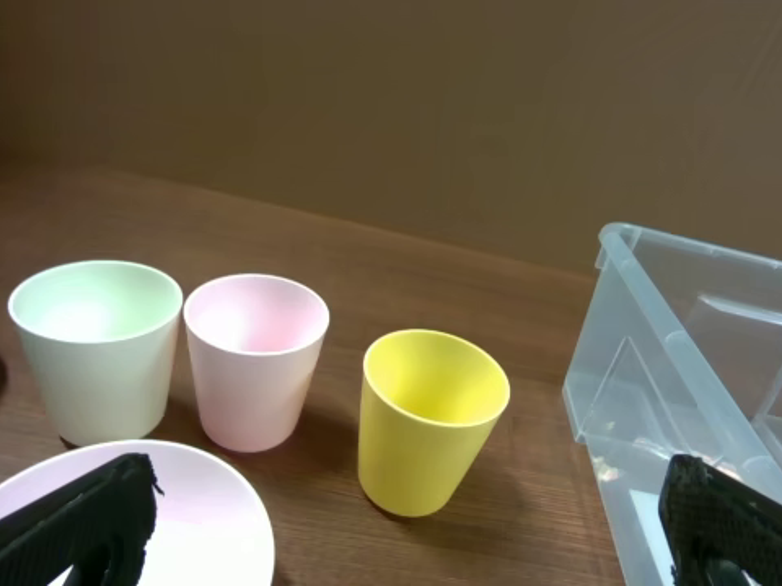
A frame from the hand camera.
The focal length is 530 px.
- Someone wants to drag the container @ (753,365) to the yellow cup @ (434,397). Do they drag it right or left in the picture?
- left
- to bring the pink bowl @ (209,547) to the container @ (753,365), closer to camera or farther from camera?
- farther
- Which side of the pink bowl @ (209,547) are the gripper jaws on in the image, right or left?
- right
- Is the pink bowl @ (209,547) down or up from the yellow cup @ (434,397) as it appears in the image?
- down
